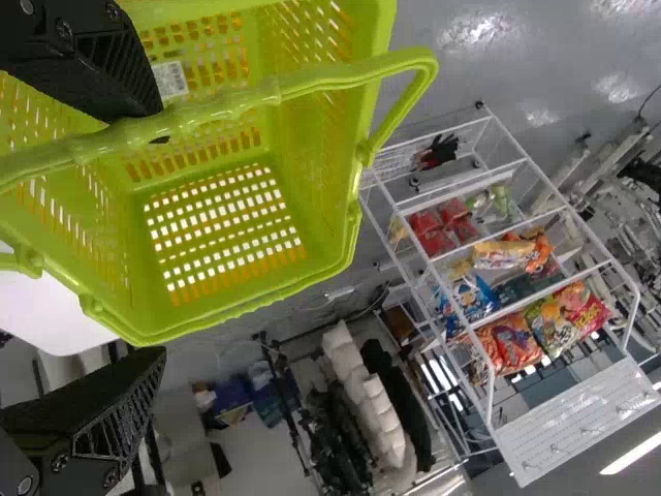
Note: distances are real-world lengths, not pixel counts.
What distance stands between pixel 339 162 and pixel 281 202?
178mm

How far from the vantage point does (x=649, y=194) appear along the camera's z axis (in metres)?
3.545

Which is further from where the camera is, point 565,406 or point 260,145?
point 565,406

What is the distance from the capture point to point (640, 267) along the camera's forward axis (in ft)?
9.645

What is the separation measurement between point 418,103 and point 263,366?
3.106 m

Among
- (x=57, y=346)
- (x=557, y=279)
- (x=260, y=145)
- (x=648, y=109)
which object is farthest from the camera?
(x=648, y=109)

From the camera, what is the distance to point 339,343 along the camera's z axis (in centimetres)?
333.0

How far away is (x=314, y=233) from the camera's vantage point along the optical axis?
501 millimetres

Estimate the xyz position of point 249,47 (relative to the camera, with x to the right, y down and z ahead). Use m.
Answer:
(-0.077, -0.189, 0.386)

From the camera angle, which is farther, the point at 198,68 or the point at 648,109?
the point at 648,109

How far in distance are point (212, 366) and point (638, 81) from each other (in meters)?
3.763

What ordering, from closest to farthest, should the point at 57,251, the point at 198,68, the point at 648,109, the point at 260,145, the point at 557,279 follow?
the point at 57,251
the point at 198,68
the point at 260,145
the point at 557,279
the point at 648,109

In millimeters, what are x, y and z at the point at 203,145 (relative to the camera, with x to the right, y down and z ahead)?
(-154, -121, 496)

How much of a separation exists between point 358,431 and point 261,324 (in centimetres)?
120.1

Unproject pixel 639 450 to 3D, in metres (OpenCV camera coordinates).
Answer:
(4.006, 2.662, 5.196)

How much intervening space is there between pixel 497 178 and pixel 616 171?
237.0 cm

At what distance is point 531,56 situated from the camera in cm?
185.1

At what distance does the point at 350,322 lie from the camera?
4.090 m

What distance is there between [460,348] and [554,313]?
42.3 centimetres

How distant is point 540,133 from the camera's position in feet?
8.318

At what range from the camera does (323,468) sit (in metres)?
2.950

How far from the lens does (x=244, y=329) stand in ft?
10.403

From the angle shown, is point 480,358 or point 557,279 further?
point 557,279
